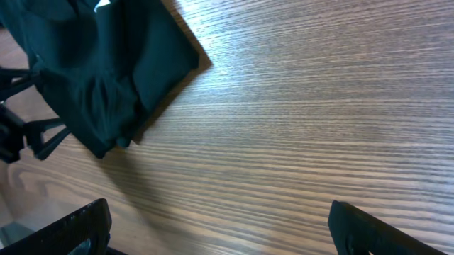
### To grab the garment near (112,55), do I steer left or right?
A. right
B. left
B. left

### gripper pushed 10 cm where it points... still short of the garment near (112,55)?
A. Yes
B. No
A. Yes

### As seen by the hand camera, should the hand move up or down to line up on the garment near (112,55)?
A. up
B. down
A. up

